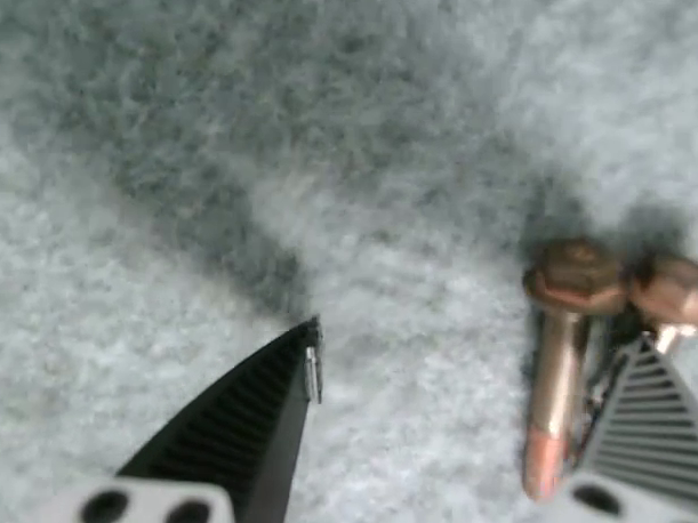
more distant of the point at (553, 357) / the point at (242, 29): The point at (553, 357).
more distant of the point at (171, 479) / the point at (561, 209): The point at (561, 209).
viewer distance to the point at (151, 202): 0.115 meters.
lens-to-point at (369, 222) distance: 0.118 meters.
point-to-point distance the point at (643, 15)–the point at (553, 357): 0.076 meters.
